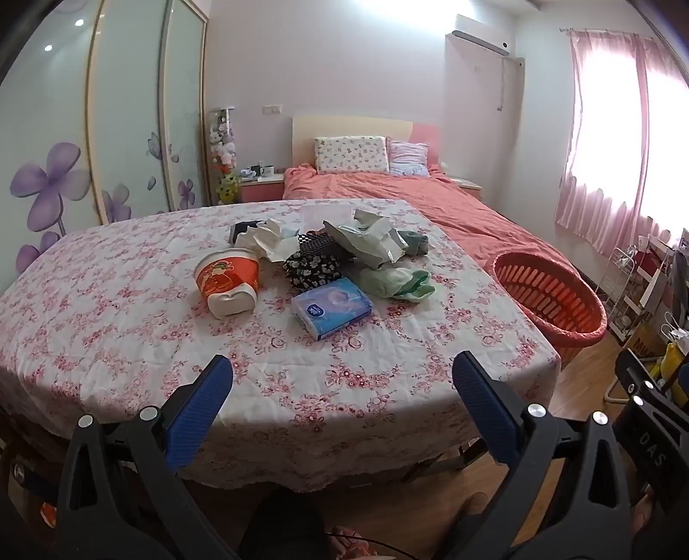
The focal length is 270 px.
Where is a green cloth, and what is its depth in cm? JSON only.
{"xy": [396, 282], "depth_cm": 30.8}
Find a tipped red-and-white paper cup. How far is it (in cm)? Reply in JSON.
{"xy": [226, 282], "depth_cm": 28.3}
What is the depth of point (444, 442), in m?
0.264
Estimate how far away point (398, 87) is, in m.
2.160
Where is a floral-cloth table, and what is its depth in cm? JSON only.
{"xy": [128, 327], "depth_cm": 24.8}
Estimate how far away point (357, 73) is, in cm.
203.4
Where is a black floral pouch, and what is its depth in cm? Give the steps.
Location: (311, 265)
Edge pixels: (283, 271), (340, 246)
Span in pixels = sqrt((340 - 283)**2 + (271 - 246)**2) = 62 px
True span ~ 7.8 cm
Depth = focal length * true span / span in pixels = 270 * 7.8 / 62 = 34.0 cm
